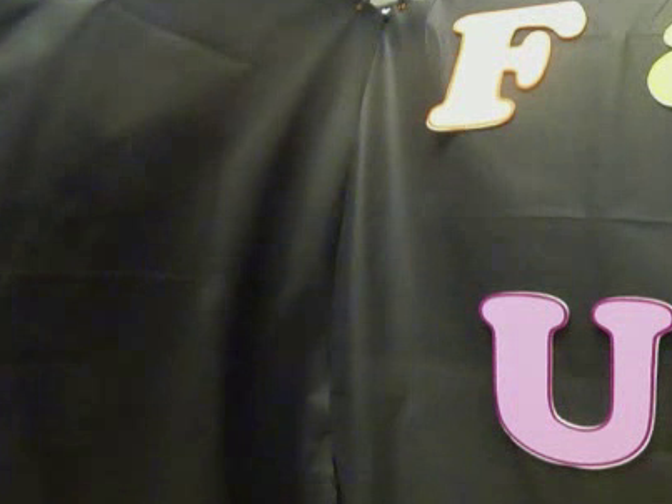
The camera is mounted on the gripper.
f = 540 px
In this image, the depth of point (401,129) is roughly 101.4 cm.
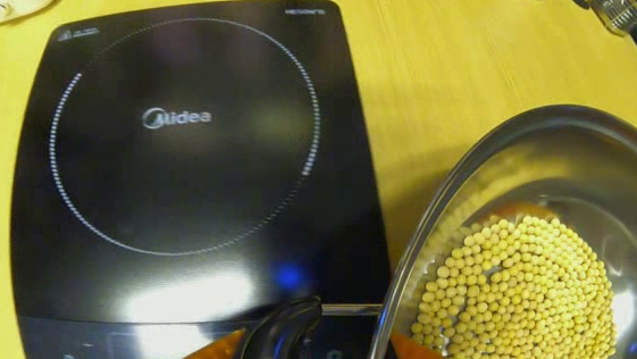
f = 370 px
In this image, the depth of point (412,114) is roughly 32.8 cm.
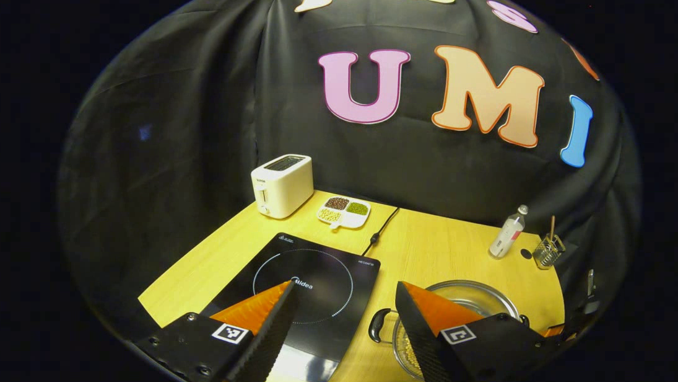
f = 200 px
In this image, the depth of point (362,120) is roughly 57.9 cm.
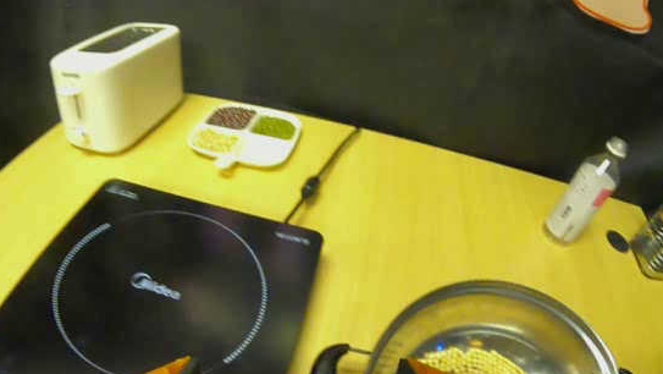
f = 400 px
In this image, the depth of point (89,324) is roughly 26.1 cm.
